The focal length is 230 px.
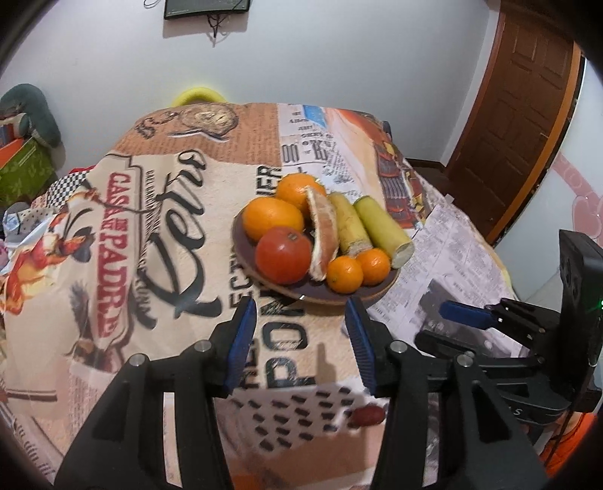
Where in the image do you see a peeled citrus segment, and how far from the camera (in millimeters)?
(322,234), 226 millimeters

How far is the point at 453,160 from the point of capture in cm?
175.7

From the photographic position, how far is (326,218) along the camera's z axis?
243mm

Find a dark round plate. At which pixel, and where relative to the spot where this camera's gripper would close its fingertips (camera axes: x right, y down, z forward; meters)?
(320, 296), offset (0.016, 0.010, 0.062)

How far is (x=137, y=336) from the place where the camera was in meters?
0.15

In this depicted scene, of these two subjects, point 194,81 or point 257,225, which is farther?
point 194,81

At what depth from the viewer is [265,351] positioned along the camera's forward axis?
0.581 ft

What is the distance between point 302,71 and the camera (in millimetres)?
1002

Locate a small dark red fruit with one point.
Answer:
[368, 415]

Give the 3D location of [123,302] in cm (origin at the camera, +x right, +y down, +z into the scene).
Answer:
(-17.8, 5.9, 17.5)

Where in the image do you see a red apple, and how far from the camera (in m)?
(283, 255), 0.181 m

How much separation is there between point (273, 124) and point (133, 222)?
0.35m

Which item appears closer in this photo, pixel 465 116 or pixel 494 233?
pixel 494 233

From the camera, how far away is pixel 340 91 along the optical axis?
1159 mm

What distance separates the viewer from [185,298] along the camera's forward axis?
192 millimetres

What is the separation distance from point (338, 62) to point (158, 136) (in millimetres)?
1162

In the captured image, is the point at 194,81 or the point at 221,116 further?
the point at 194,81

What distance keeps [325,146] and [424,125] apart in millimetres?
1648

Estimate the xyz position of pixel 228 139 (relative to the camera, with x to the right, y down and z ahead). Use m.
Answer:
(-0.136, -0.192, 0.386)

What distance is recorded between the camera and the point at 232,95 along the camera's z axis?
991mm

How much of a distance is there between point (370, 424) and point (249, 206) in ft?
0.73

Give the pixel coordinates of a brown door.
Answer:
(520, 113)
